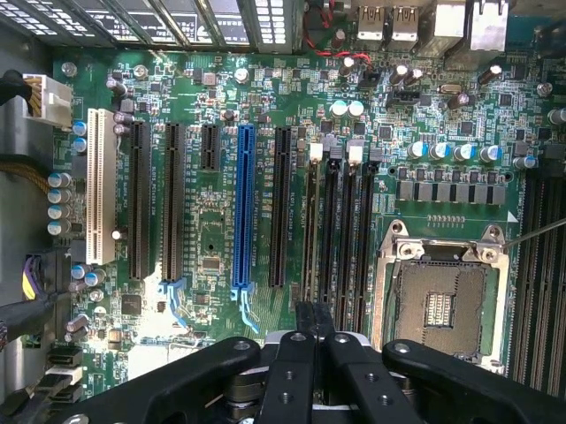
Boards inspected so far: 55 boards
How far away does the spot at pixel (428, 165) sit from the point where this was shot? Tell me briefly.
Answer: 19.7 cm or so.
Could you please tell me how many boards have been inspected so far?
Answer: So far, 55 boards have been inspected.
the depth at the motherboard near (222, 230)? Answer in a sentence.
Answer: It's roughly 20.2 cm from the lens.
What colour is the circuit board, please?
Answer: The circuit board is green.
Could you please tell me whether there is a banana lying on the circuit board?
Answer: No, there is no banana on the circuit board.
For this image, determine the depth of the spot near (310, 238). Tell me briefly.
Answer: Estimated at 19.9 cm.
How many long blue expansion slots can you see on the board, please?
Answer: Just one.
